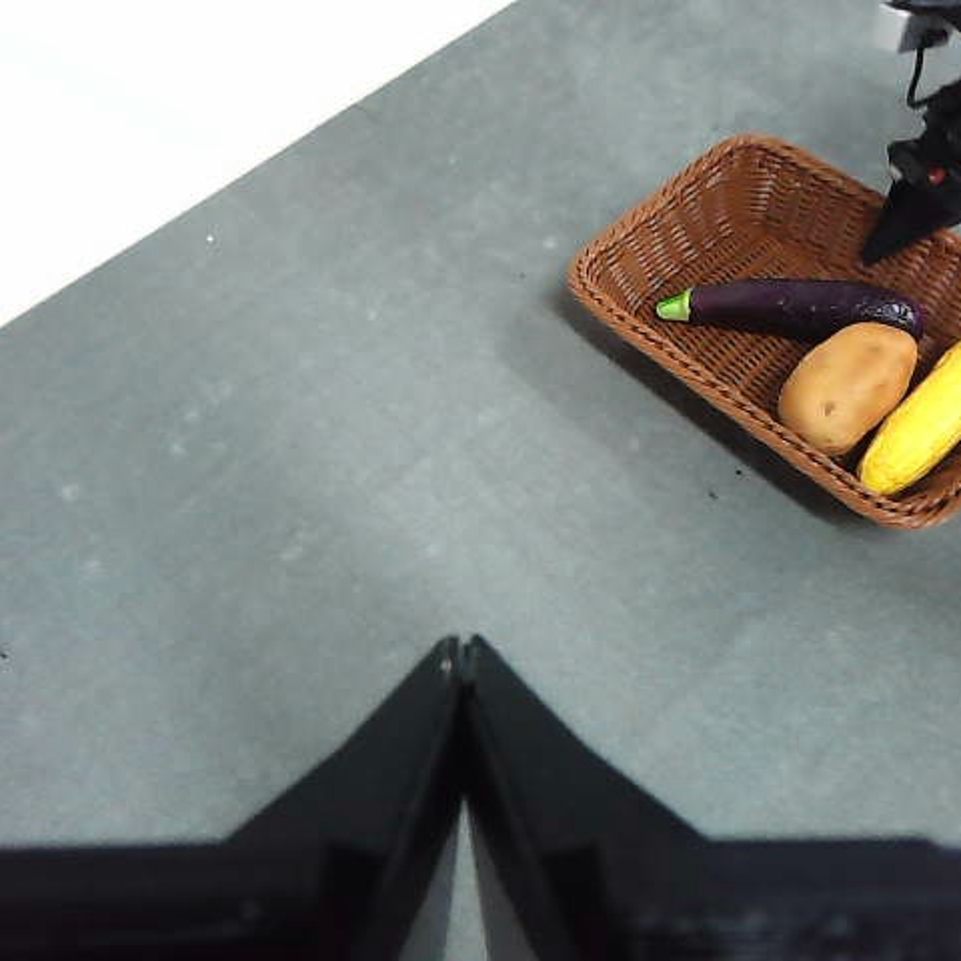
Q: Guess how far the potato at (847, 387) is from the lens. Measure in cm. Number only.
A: 54.0
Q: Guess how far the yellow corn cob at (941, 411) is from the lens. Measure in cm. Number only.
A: 52.3
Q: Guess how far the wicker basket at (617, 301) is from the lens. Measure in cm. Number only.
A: 65.1
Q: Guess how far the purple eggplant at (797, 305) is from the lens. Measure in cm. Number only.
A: 59.3
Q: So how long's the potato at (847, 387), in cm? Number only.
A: 9.0
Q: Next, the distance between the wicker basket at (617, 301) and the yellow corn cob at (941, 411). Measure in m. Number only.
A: 0.226
